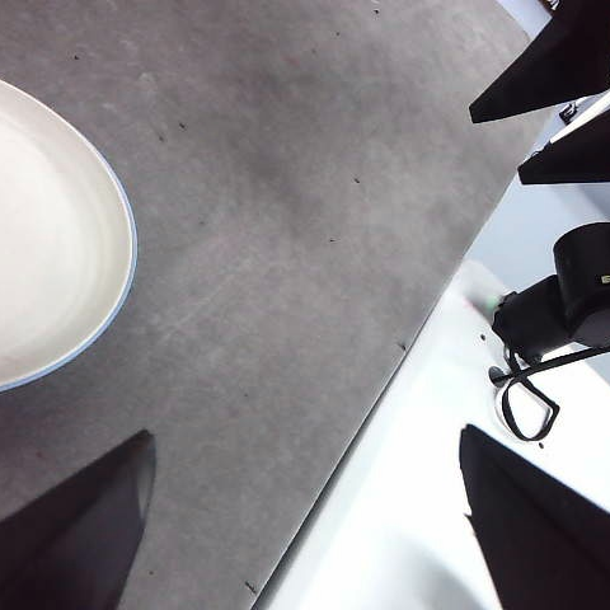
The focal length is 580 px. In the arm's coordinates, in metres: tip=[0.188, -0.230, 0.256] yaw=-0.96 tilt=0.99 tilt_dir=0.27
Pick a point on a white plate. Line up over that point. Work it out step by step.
White plate: at (15, 234)
Spot straight below the gripper: (111, 573)
Error right in the picture ~ -0.089 m
Error up in the picture ~ 0.173 m
Picture right, in the arm's axes = (cos(yaw), sin(yaw)) = (cos(-0.96), sin(-0.96)) = (0.574, -0.819)
Picture up, in the arm's axes = (-sin(yaw), cos(yaw)) = (0.819, 0.574)
Move = error right * picture right + error up * picture up = -0.089 * (0.574, -0.819) + 0.173 * (0.819, 0.574) = (0.091, 0.172) m
Target = tip + move = (0.188, -0.230) + (0.091, 0.172) = (0.279, -0.058) m
Distance to move = sqrt(0.091**2 + 0.172**2) = 0.195 m
Lined up before moving (within 0.02 m)? 0.195 >= 0.02, so no
